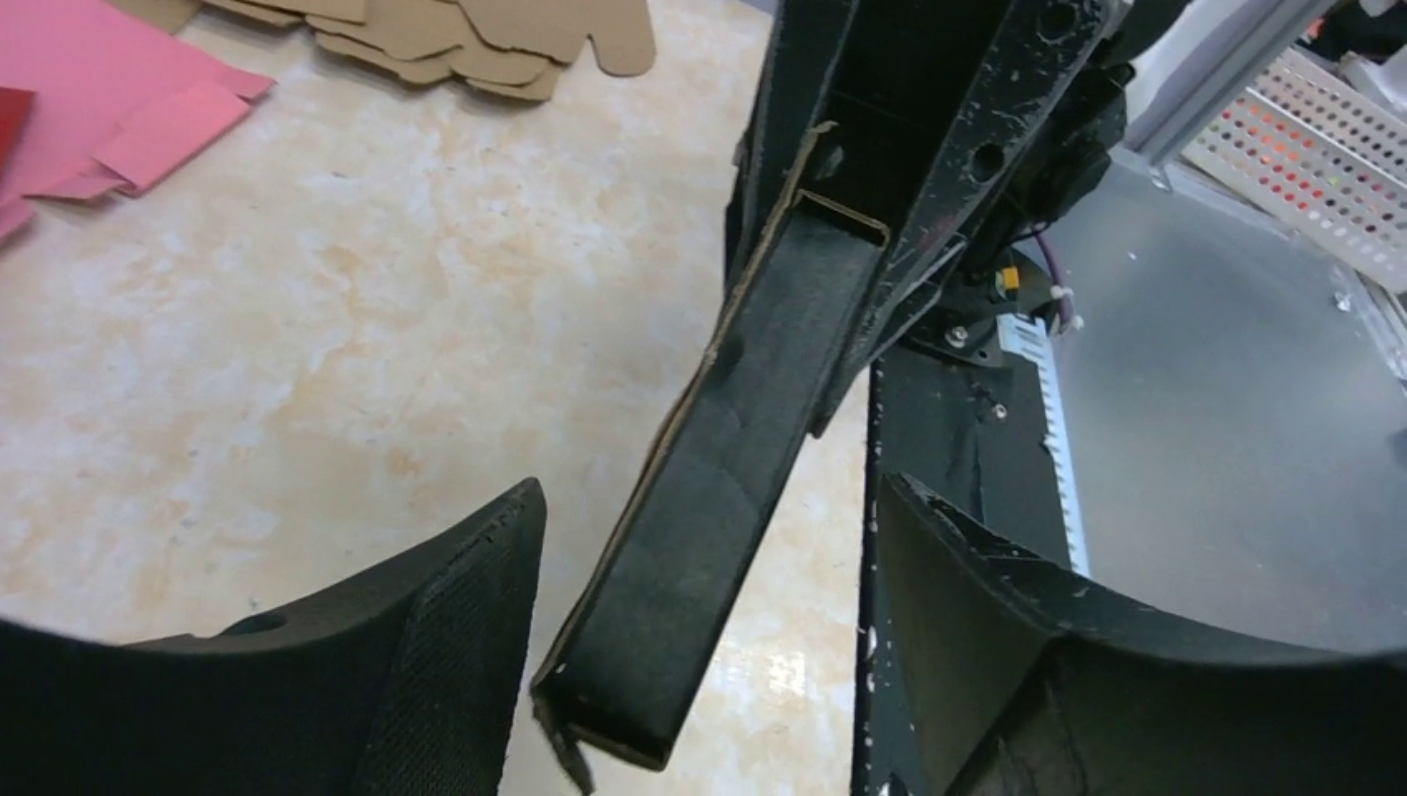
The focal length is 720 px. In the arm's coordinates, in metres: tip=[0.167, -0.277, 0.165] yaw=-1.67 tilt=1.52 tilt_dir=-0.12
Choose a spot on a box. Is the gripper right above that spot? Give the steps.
Box: pixel (730, 481)
Where the gripper would land: (715, 491)
Error right in the image ≈ 0.001 m
Error up in the image ≈ -0.001 m
Image right, in the arm's axes = (cos(yaw), sin(yaw)) = (cos(-1.67), sin(-1.67)) = (-0.099, -0.995)
Image up, in the arm's axes = (-sin(yaw), cos(yaw)) = (0.995, -0.099)
Move = error right · image right + error up · image up = 0.001 · (-0.099, -0.995) + (-0.001) · (0.995, -0.099) = (-0.001, -0.001) m
Target = tip + move = (0.167, -0.277) + (-0.001, -0.001) = (0.166, -0.278) m
Distance to move = √((-0.001)² + (-0.001)²) = 0.001 m
Lined up (within 0.02 m)? 0.001 < 0.02, so yes
